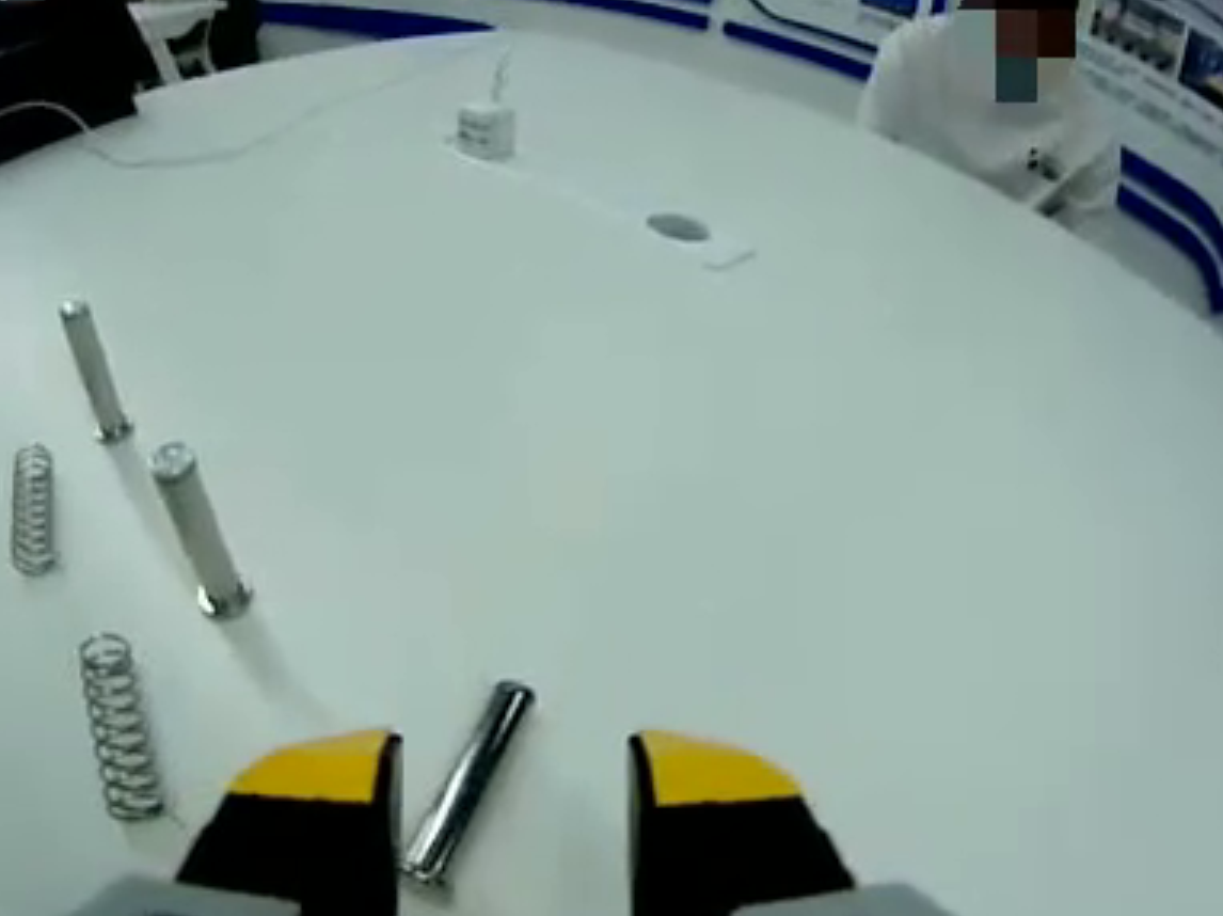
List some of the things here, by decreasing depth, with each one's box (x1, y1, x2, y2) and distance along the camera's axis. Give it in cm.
- white power adapter: [455, 51, 515, 160], 45.8 cm
- metal pin: [61, 301, 131, 442], 22.3 cm
- metal spring: [10, 445, 58, 577], 18.3 cm
- metal pin: [150, 442, 253, 618], 17.4 cm
- metal spring: [80, 634, 166, 820], 13.6 cm
- metal pin: [400, 682, 535, 890], 12.2 cm

